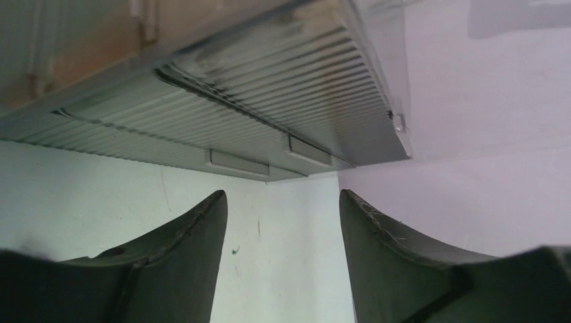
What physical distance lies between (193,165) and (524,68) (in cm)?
61.9

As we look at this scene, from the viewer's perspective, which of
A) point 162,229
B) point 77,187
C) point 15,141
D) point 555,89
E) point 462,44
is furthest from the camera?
point 462,44

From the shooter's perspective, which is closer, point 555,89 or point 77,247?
point 77,247

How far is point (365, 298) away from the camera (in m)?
0.104

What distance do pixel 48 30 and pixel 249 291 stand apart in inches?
9.81

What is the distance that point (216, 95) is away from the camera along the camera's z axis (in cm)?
9.4

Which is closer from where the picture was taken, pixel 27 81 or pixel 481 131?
pixel 27 81

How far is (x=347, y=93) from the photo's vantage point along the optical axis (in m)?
0.104

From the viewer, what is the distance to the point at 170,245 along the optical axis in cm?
8.0

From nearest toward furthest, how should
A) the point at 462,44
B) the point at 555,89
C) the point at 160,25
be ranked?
1. the point at 160,25
2. the point at 555,89
3. the point at 462,44

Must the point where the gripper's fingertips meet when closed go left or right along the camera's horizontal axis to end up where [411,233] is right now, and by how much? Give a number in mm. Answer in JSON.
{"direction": "right", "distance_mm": 40}

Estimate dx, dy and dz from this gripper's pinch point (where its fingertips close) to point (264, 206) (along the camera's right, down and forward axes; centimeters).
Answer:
(-2.3, 3.2, 17.4)

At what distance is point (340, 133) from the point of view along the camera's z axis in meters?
0.155

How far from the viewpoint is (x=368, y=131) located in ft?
0.512

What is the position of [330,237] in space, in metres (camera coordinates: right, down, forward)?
(0.076, 0.131, 0.506)

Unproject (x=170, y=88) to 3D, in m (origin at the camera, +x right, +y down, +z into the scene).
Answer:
(-0.035, -0.022, 0.086)

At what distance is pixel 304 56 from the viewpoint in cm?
7.7

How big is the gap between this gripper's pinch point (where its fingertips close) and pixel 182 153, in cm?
6.8

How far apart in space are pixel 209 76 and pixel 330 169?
21.4cm

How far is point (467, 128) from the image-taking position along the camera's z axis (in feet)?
1.817

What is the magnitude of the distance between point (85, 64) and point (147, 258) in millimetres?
57

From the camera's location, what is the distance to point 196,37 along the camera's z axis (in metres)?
0.066

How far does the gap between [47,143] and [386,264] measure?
156mm

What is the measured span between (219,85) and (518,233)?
0.620m

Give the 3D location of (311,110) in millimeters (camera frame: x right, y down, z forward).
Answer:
(10, -21, 119)

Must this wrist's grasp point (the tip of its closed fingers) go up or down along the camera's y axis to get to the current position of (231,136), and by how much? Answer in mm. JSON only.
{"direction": "up", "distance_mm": 31}

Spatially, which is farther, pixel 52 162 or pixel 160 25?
pixel 52 162
